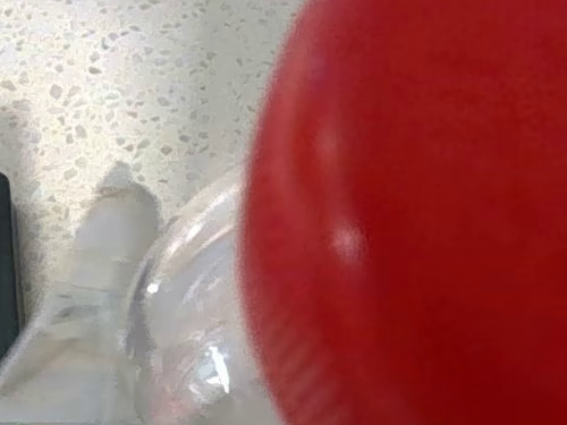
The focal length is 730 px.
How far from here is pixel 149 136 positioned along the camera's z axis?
0.819 ft

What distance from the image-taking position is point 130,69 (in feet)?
0.833

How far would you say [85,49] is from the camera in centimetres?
25.4

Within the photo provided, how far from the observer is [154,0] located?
10.27 inches

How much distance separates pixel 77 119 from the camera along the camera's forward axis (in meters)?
0.248

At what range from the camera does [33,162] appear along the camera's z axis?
0.244 m

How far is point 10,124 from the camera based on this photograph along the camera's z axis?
24.6 centimetres
